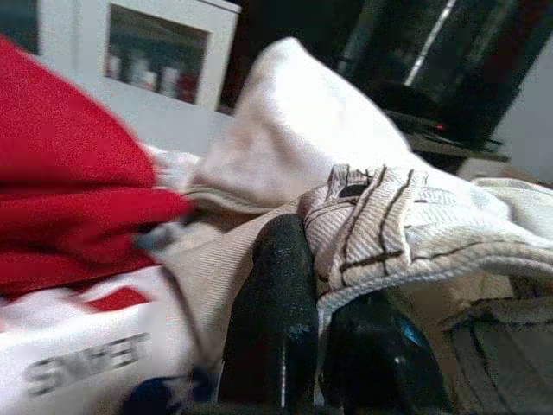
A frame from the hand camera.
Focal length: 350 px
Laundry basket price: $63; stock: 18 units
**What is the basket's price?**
$63

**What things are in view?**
A pile of clothes and fabric, a black gripper, a white cabinet with glass panels, and dark items in the background.

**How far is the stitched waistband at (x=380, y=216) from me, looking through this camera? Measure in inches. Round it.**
3 inches.

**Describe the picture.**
A black gripper is at a heap of red, white and beige clothes, with a white cabinet behind.

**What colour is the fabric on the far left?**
Red.

